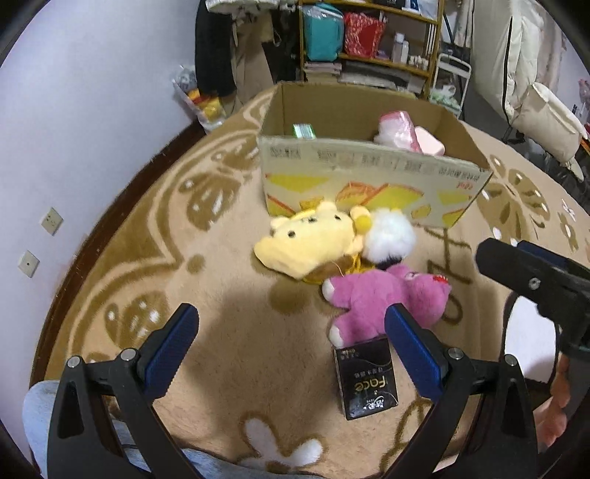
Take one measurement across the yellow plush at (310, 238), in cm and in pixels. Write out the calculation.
True size ≈ 10.8 cm
Edge pixels: (260, 260), (369, 213)
Size in pixels = √((369 − 260)² + (260 − 213)²) = 119 px
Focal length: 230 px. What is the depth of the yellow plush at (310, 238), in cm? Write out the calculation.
Distance = focal length × true size / size in pixels = 230 × 10.8 / 119 = 20.9 cm
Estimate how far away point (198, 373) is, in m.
0.16
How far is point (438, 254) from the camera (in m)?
0.23
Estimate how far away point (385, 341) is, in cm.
16.4
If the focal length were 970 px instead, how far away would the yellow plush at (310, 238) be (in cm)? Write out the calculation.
Distance = focal length × true size / size in pixels = 970 × 10.8 / 119 = 88.0 cm
